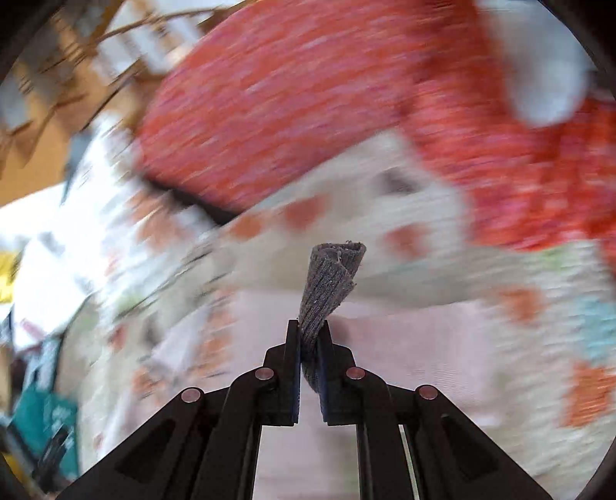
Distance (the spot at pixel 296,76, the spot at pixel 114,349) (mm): 740
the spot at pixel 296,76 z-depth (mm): 328
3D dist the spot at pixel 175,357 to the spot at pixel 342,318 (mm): 278
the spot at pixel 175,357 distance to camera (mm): 326
